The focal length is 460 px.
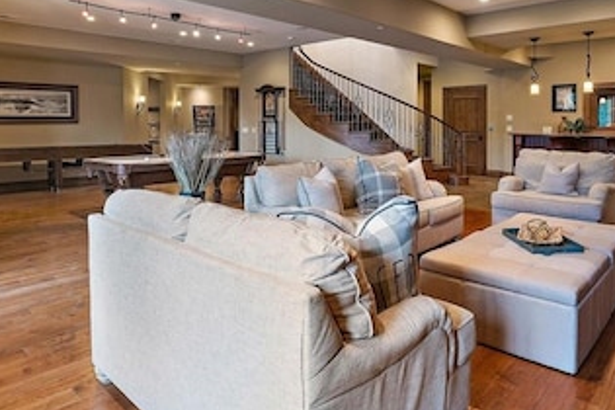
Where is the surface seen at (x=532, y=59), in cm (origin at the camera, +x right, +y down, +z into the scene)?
(455, -294, 859)

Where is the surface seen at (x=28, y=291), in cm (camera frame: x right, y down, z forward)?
(-220, 63, 407)

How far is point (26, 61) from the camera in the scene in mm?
9220

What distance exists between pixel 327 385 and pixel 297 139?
27.6 ft

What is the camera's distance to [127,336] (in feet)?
7.84

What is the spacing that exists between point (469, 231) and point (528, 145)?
8.34 feet

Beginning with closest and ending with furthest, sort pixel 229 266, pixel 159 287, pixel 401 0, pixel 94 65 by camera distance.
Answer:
pixel 229 266 → pixel 159 287 → pixel 401 0 → pixel 94 65

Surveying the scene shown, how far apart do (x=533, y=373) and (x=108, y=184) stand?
529 centimetres

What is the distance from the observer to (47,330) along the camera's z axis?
3.37m

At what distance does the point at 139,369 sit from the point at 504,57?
7987 millimetres

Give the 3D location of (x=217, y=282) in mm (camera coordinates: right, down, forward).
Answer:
(-303, 250, 1730)

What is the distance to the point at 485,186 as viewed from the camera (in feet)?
28.9

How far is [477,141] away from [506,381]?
8.26 metres

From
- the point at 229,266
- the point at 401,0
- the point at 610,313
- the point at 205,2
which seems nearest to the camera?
the point at 229,266

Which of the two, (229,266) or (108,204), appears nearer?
(229,266)

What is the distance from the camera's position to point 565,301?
2.51 metres

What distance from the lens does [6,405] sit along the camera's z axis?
2570 millimetres

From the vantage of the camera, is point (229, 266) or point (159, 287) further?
point (159, 287)

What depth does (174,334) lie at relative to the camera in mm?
2019

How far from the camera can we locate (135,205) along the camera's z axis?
2388mm

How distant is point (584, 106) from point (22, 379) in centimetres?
926

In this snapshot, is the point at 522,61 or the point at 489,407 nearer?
the point at 489,407

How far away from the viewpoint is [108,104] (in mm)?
10345
